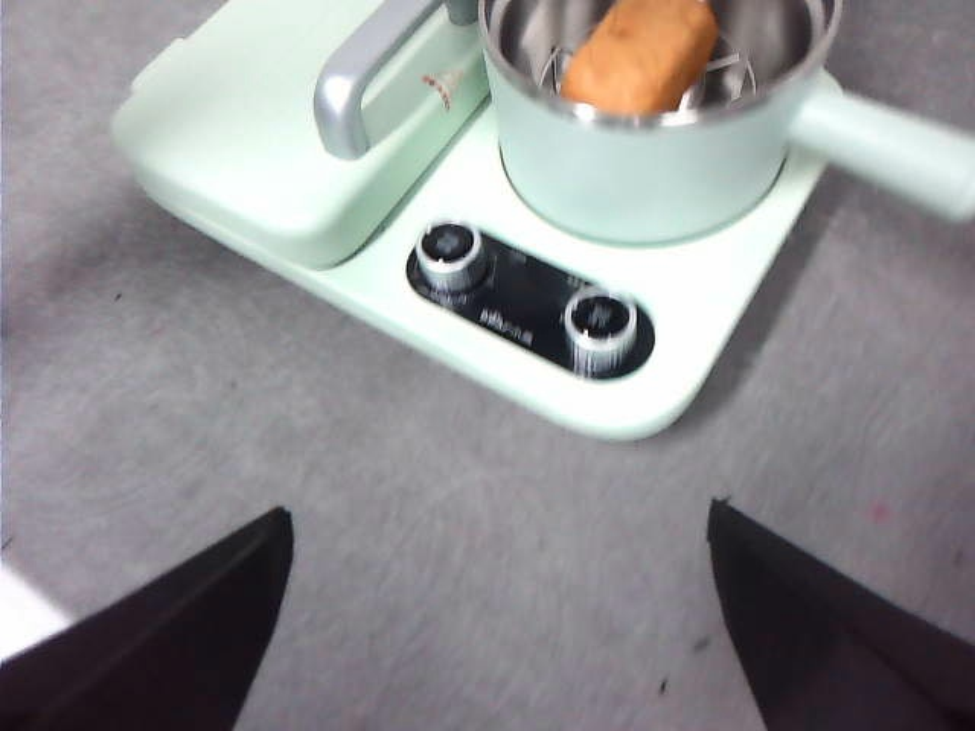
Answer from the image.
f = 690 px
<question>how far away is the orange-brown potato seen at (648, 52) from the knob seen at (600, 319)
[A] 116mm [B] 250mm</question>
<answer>A</answer>
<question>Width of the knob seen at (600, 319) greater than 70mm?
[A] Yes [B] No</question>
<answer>B</answer>
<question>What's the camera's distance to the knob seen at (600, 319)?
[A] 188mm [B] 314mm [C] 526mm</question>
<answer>B</answer>
